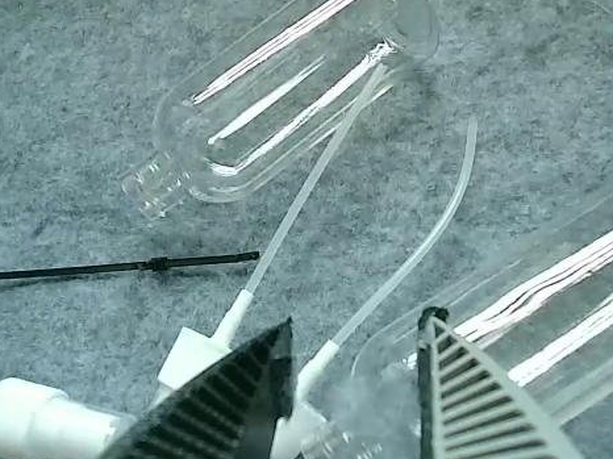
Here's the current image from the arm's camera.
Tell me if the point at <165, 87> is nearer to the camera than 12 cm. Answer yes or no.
No.
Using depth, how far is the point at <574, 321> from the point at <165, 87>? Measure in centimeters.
Approximately 16.7 cm.
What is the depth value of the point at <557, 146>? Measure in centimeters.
Approximately 19.0 cm.
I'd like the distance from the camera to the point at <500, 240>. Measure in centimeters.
Approximately 17.9 cm.
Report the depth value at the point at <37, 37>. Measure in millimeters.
Approximately 261 mm.
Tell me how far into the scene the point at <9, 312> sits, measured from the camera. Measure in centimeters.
Approximately 20.2 cm.
